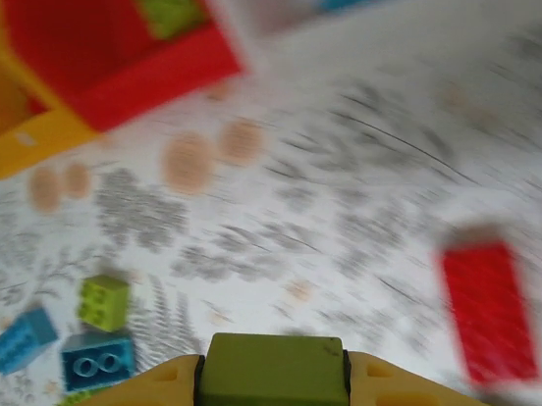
Not the pixel distance, the real one: how far is the lime green brick @ (272, 378) from the red brick @ (488, 309)?
(A) 13.2cm (B) 25.6cm (C) 6.8cm
Answer:
A
the red brick @ (488, 309) or the lime green brick @ (272, 378) nearer to camera
(A) the lime green brick (B) the red brick
Answer:
A
